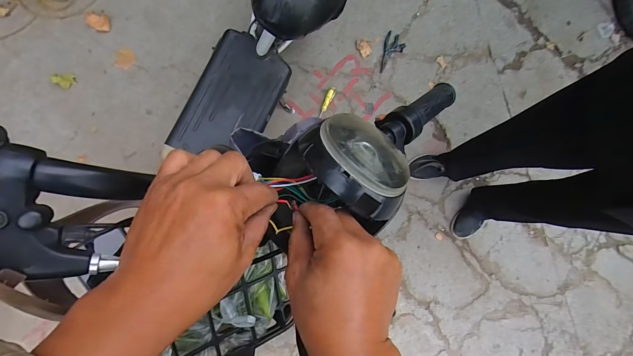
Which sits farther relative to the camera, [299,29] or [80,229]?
[299,29]

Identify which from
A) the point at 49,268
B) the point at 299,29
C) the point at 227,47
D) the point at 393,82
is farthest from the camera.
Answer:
the point at 393,82

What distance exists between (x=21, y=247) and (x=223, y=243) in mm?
119

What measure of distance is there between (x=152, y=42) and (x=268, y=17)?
0.810 meters

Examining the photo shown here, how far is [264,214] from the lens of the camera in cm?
25.1

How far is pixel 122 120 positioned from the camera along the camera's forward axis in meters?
1.176

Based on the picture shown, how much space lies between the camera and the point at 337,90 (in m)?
1.250

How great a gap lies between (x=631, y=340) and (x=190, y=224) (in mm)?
1850

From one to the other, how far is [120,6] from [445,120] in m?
1.457

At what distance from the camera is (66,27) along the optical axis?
46.87 inches

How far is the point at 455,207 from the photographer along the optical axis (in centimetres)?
122.6

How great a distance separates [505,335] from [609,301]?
19.02 inches

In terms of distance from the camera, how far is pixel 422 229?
120.9cm

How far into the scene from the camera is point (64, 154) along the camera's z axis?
1130mm

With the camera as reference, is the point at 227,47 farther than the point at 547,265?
No

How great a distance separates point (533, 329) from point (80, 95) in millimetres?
2036

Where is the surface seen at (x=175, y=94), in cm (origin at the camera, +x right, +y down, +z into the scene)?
(-56.5, -33.5, 118.5)

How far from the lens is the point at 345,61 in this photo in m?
1.275

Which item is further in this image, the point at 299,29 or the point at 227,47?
the point at 227,47

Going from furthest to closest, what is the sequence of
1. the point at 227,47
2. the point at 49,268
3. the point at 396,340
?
1. the point at 396,340
2. the point at 227,47
3. the point at 49,268

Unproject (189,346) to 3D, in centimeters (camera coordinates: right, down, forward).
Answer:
(-22.1, 29.4, 51.3)

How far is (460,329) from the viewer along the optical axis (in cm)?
117.0

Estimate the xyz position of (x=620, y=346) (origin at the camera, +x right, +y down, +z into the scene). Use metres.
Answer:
(1.257, 0.699, 1.219)
